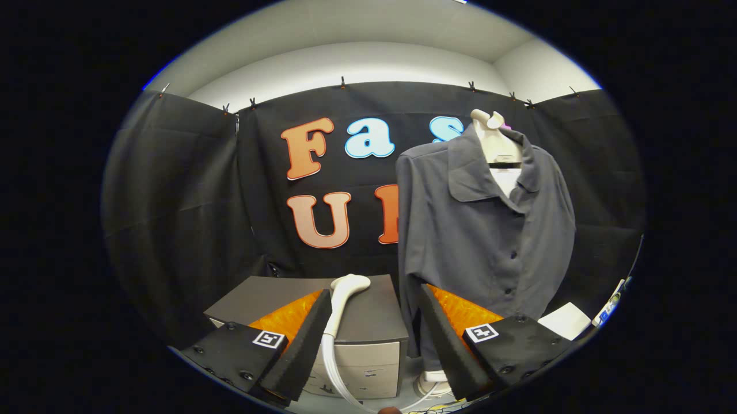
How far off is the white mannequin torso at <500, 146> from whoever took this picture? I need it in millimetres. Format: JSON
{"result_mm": 308}

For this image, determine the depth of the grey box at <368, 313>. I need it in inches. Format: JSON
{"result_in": 15.9}

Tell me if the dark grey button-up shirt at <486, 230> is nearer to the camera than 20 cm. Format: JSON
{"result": false}

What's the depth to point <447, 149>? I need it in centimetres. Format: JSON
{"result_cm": 31.6}

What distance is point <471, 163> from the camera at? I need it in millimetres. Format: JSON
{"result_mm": 297}

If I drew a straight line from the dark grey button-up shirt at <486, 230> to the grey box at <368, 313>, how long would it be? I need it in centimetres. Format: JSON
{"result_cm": 34.4}

